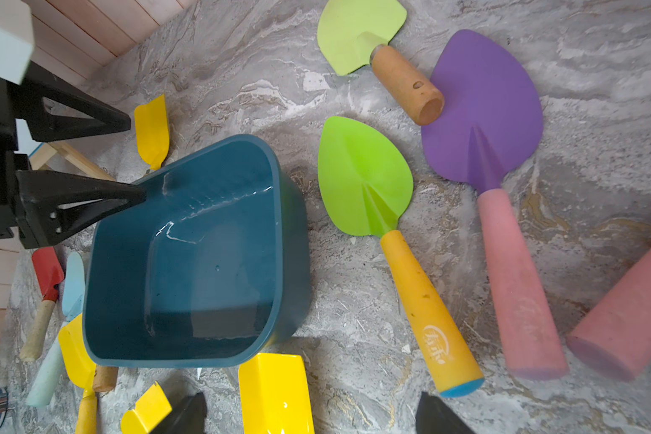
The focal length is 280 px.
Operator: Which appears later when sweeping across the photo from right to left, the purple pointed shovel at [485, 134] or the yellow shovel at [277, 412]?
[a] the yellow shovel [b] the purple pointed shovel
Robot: a
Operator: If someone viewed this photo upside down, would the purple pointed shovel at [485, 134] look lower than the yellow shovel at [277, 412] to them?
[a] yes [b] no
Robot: a
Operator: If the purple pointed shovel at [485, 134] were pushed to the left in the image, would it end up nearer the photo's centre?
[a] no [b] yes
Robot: b
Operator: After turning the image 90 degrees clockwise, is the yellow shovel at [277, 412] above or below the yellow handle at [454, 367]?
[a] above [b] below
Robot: a
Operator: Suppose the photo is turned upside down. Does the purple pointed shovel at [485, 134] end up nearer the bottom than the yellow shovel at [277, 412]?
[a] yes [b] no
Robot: a
